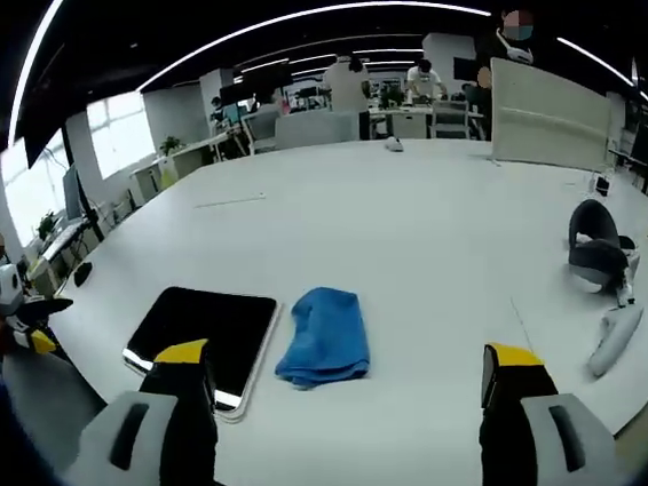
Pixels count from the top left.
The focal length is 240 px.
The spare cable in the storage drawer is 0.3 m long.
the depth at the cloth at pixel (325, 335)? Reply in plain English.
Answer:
Roughly 22.3 cm.
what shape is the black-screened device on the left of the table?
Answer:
Rectangle with rounded corners
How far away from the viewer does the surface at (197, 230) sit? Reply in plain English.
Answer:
52.9 cm from the camera.
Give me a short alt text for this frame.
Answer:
Robot grippers over an office table
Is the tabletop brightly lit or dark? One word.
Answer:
Bright
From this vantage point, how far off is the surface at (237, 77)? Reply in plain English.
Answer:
454.3 cm or so.
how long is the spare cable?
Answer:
The spare cable is 0.3 m long.
